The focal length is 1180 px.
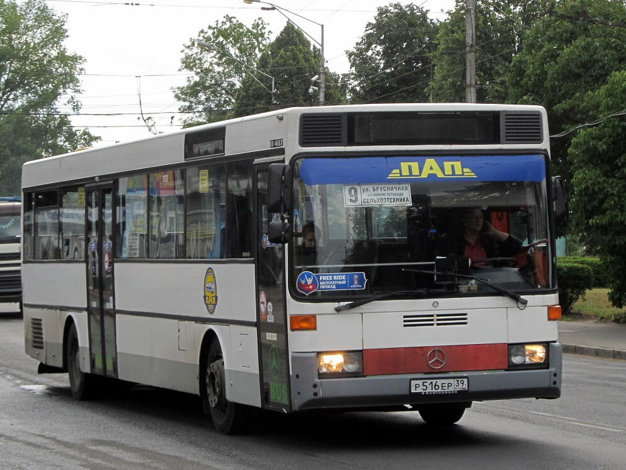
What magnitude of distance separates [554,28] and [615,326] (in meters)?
7.33

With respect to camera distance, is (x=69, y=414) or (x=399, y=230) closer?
(x=399, y=230)

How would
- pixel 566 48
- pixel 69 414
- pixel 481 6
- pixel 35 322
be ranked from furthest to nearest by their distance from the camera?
pixel 481 6 > pixel 566 48 > pixel 35 322 > pixel 69 414

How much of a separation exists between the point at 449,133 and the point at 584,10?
18.6m

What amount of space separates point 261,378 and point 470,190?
2.27 meters

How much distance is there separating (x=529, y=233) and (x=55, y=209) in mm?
7614

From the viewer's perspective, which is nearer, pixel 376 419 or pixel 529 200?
pixel 529 200

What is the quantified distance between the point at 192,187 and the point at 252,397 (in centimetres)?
230

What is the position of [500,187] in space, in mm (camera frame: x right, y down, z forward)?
(1498, -381, 9422)

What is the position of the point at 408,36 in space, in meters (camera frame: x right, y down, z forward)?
(5.33, -11.11, 65.88)

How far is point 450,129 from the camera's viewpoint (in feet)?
31.2

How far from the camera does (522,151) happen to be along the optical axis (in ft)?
31.5

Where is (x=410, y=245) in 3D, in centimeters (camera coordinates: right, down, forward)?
(75, 8, 908)

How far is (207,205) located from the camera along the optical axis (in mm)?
10750

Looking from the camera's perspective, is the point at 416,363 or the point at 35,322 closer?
the point at 416,363

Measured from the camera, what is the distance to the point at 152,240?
39.3 ft

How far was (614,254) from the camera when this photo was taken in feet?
77.6

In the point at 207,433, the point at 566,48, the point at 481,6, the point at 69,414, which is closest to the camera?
the point at 207,433

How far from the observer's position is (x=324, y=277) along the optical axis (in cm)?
901

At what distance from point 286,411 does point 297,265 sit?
3.73 feet

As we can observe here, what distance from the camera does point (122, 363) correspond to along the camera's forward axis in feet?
41.9

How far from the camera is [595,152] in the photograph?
2302 cm

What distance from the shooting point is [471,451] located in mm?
9289
